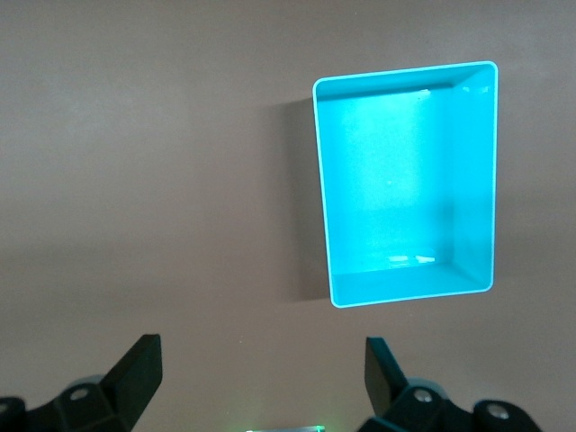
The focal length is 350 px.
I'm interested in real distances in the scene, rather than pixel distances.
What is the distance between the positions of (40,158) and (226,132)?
304mm

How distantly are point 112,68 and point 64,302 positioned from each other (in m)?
0.407

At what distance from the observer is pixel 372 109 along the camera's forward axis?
0.552 m

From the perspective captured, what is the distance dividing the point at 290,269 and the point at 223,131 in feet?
0.838

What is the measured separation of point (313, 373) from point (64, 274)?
47.8cm

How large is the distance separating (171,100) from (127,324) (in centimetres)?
39.8

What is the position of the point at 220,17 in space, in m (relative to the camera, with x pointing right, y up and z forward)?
(-0.104, 0.301, 0.521)

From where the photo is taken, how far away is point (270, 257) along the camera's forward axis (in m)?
0.600

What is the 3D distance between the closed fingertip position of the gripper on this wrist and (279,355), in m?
0.514

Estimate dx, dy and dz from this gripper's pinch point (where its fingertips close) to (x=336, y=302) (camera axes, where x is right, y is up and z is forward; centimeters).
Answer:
(7.9, -6.7, 35.5)

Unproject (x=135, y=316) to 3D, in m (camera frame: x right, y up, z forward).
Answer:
(-0.276, -0.176, 0.617)

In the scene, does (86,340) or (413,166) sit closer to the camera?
(413,166)

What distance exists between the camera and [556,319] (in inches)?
25.05

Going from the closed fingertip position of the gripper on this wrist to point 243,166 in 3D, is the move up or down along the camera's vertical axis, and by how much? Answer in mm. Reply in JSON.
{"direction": "up", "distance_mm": 142}

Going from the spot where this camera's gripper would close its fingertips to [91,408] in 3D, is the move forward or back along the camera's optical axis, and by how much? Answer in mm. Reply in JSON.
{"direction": "back", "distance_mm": 64}

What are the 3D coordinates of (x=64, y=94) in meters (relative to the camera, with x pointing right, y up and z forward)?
(-0.352, 0.192, 0.538)

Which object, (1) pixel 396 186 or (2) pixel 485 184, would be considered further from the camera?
(1) pixel 396 186

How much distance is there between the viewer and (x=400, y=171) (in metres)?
0.573

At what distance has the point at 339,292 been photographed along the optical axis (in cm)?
54.9

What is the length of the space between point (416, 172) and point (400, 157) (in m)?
0.038

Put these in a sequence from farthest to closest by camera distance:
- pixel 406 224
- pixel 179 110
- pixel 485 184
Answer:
1. pixel 406 224
2. pixel 179 110
3. pixel 485 184

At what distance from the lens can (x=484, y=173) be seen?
0.488 metres

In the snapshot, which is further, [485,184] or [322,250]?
[322,250]

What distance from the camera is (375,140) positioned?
22.13 inches

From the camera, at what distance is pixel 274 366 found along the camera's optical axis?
644 mm

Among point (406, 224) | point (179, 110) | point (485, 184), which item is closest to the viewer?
point (485, 184)

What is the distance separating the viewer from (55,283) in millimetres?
601
